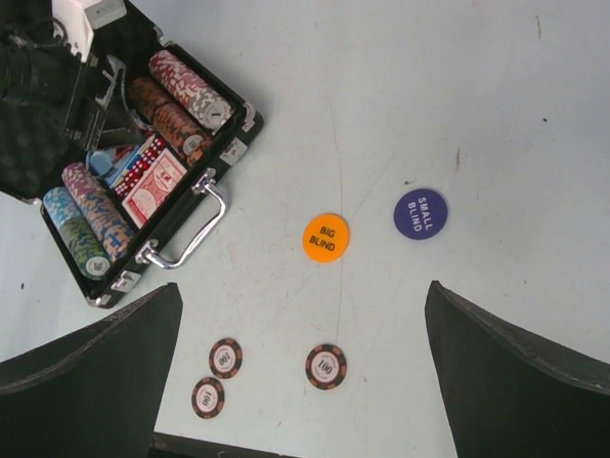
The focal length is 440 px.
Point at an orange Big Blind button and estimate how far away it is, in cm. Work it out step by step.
Location: (328, 231)
Edge pixels: (326, 214), (326, 261)
Apparent size = 261 - 214 = 47 px
True size ≈ 4.7 cm
Distance = focal length × true size / apparent size = 440 × 4.7 / 47 = 44.0 cm
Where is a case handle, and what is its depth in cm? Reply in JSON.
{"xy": [207, 184], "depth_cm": 48.8}
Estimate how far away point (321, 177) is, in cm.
45.5
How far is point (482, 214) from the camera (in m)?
0.374
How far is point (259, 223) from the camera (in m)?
0.476
